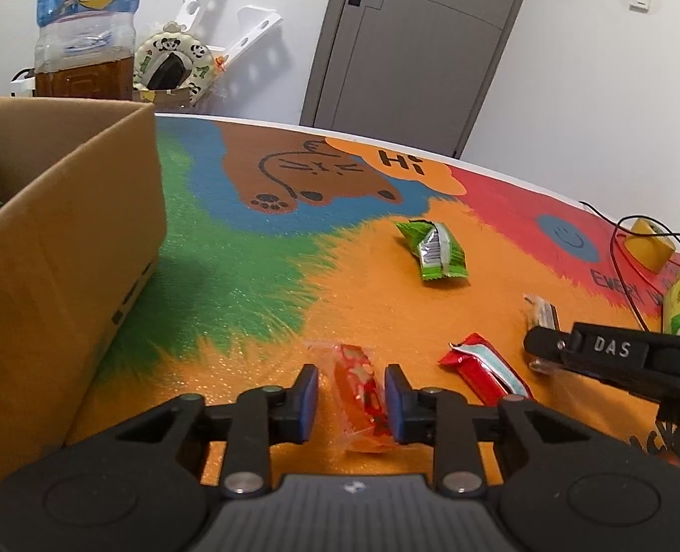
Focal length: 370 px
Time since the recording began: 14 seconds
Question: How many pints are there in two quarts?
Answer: four pints

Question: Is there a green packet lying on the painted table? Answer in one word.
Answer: Yes

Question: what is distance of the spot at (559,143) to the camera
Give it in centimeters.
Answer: about 111.8 centimeters

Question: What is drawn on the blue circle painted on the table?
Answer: a smiley face

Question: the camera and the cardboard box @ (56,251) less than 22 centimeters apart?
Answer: yes

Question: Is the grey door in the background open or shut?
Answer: The grey door is shut.

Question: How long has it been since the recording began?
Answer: It has been 14 seconds since the recording began.

